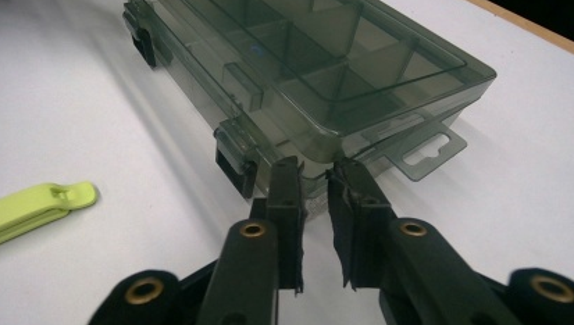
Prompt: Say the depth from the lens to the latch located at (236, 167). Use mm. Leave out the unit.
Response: 113

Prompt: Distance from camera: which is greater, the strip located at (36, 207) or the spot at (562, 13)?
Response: spot at (562, 13)

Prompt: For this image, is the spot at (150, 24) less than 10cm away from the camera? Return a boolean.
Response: False

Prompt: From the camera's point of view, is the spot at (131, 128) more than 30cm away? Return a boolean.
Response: False

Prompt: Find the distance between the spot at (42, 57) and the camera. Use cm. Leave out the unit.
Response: 19.2

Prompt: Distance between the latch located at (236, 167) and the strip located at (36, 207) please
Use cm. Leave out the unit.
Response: 8.1

